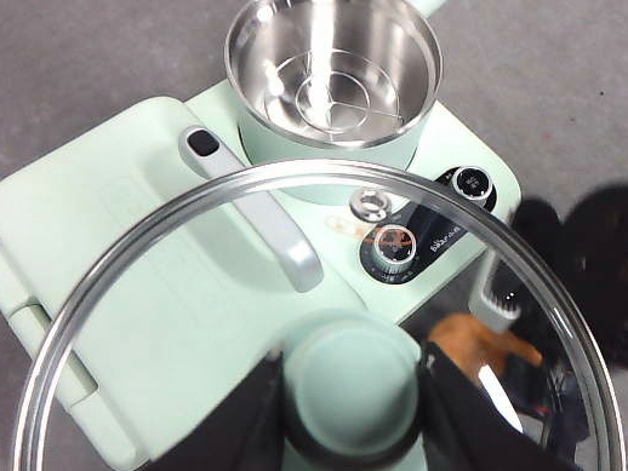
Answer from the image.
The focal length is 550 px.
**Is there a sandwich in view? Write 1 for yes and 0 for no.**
0

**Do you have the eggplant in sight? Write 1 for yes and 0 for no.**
0

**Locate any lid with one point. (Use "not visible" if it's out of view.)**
(x=320, y=168)

